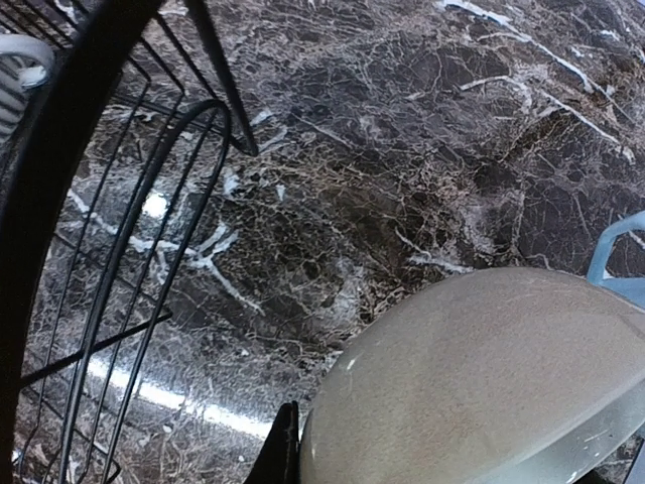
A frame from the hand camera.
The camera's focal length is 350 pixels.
please estimate depth for the spot at (296, 311)
I need it in cm. Format: JSON
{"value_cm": 19.3}
Which is the far one, the spot at (44, 134) or the spot at (583, 167)? Format: JSON
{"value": "spot at (583, 167)"}
What is the direct line distance between the spot at (44, 134) and the spot at (297, 118) (cm)? Format: JSON
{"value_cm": 16.9}
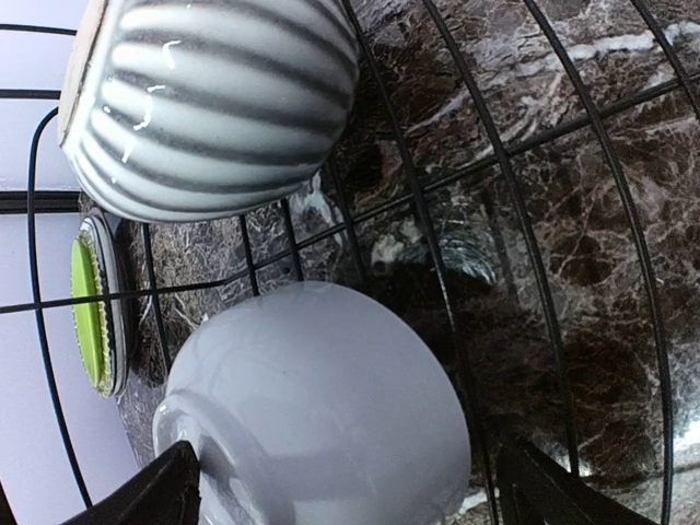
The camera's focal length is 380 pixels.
please estimate depth for the spot at (63, 458)
I need it in cm. Format: JSON
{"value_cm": 38.0}
Which is the far one, the spot at (353, 130) or the spot at (450, 456)? Format: JSON
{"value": "spot at (353, 130)"}
What is the direct line distance between the spot at (630, 268) and the spot at (63, 458) (cm)? Format: JSON
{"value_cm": 62.2}
